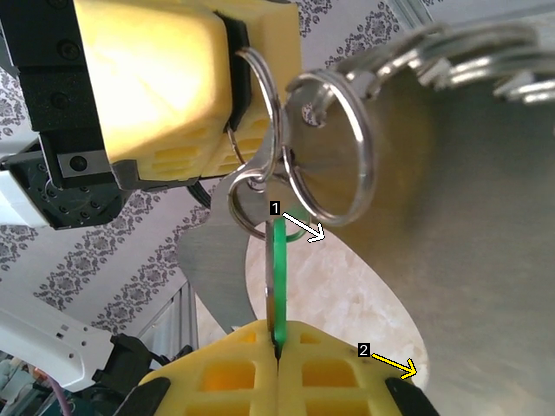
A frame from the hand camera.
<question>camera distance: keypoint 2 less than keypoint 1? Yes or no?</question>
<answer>Yes.</answer>
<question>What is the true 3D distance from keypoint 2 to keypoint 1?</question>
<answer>9.7 inches.</answer>
